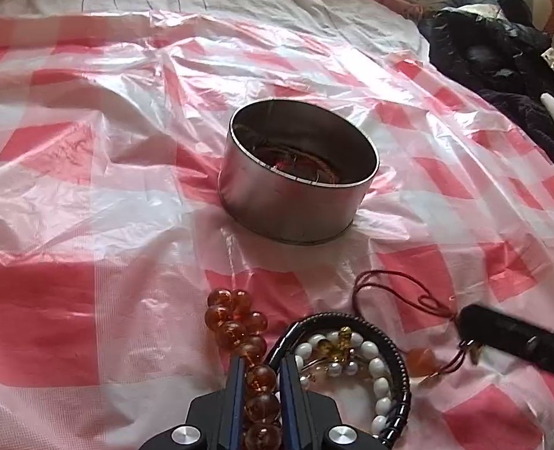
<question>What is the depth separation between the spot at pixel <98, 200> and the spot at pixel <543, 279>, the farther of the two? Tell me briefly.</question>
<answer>Depth difference is 8.2 cm.</answer>
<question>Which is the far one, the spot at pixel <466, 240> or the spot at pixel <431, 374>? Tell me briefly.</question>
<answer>That's the spot at pixel <466, 240>.</answer>
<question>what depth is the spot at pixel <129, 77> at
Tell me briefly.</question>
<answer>Close to 24.9 cm.</answer>
